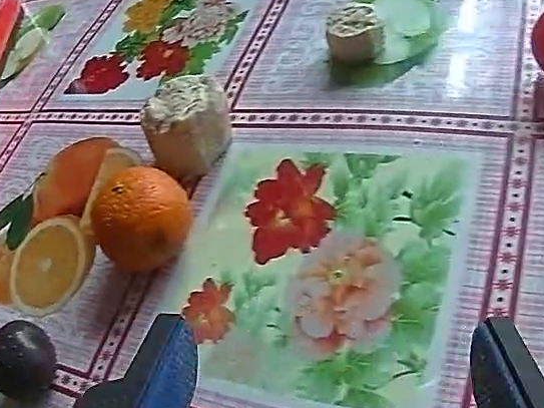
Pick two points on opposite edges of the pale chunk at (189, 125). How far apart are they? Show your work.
True span: about 3.6 cm
Edge pixels: (149, 99), (225, 149)
Span in pixels = sqrt((225 - 149)^2 + (149 - 99)^2) = 91 px
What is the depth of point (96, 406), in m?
0.088
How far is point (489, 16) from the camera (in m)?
0.252
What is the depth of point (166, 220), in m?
0.201
